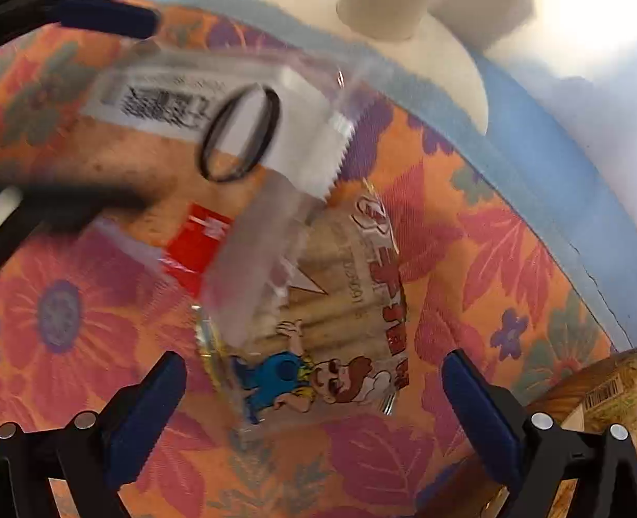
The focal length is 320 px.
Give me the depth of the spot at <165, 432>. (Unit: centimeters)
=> 11.7 centimeters
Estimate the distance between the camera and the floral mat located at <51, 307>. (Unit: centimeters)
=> 11.3 centimeters
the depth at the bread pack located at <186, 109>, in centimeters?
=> 9.0 centimeters
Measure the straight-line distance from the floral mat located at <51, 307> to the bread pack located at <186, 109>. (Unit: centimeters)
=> 11.3 centimeters
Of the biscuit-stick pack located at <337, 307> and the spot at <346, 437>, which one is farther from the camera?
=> the spot at <346, 437>
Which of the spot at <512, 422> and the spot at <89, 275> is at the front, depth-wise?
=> the spot at <512, 422>
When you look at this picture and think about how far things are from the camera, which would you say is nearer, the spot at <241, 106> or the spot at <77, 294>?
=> the spot at <241, 106>
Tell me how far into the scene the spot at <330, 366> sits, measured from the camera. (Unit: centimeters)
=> 10.1 centimeters
